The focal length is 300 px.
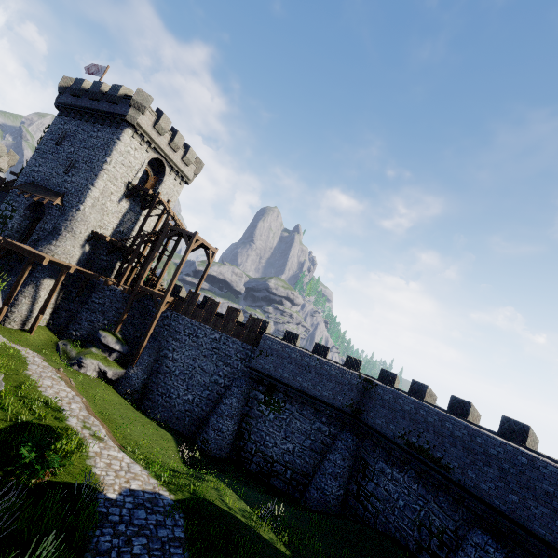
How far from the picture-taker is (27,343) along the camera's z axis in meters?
22.5

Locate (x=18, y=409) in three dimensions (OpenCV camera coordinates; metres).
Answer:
(-11.04, 5.53, 12.89)

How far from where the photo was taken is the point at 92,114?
2910cm

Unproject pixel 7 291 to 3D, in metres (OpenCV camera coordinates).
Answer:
(-22.06, 1.00, 24.69)

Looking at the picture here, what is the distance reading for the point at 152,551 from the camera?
8.82m

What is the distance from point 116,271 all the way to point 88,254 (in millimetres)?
2818

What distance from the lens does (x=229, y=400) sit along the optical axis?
2159cm

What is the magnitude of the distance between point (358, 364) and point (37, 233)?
30161mm

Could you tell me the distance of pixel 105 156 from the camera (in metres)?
27.5

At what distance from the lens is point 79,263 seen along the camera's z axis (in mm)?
27168

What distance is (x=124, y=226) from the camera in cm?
3100

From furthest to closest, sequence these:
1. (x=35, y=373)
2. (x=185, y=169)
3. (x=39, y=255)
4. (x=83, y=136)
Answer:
(x=185, y=169) → (x=83, y=136) → (x=39, y=255) → (x=35, y=373)

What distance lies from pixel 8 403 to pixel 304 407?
1596 centimetres

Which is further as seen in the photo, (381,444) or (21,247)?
(21,247)

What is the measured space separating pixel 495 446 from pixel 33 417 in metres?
19.9

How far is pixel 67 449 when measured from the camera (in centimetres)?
1169

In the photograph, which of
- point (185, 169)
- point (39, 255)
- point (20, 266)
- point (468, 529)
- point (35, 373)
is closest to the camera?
point (468, 529)

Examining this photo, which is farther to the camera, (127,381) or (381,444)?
(127,381)

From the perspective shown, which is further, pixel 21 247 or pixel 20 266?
pixel 20 266

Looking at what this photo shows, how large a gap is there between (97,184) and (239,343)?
759 inches

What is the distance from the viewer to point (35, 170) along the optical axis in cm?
2932

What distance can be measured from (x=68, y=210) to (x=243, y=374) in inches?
830

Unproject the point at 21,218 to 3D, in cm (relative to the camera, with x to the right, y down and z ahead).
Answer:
(-2401, -564, 2823)
